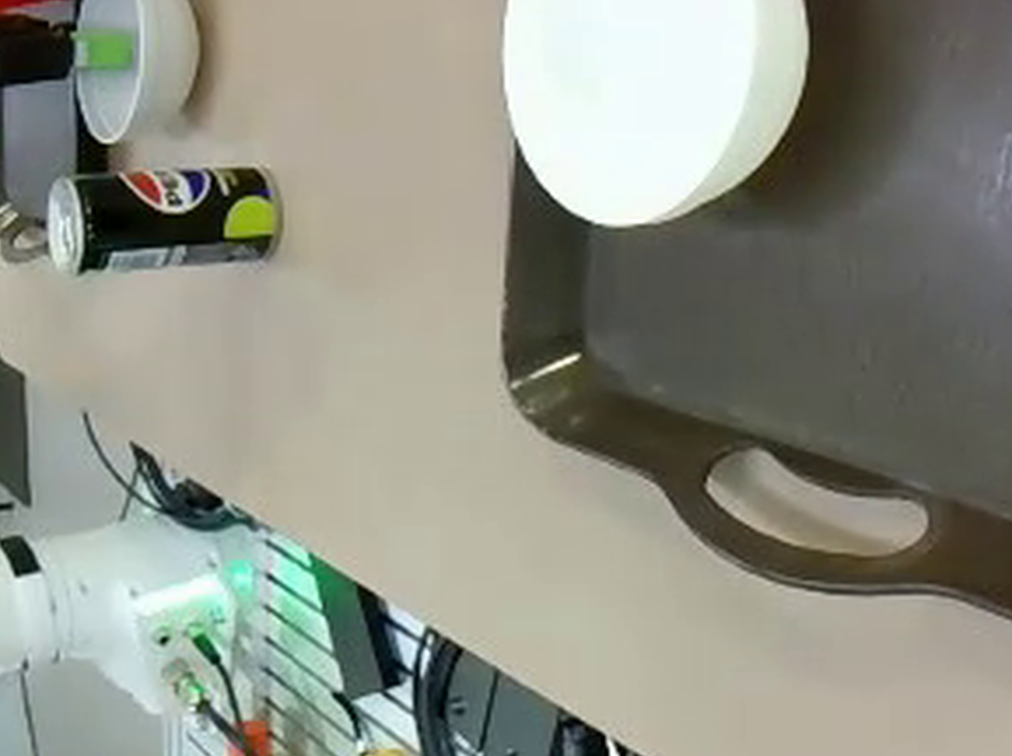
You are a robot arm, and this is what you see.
width check, the black drink can near x=148, y=218 vs 0.85 inches: is it wider
Answer:
Yes.
The black drink can near x=148, y=218 is how far from the camera? Round it. Use a full sentence.
Answer:
The black drink can near x=148, y=218 appears at a camera distance of 24 inches.
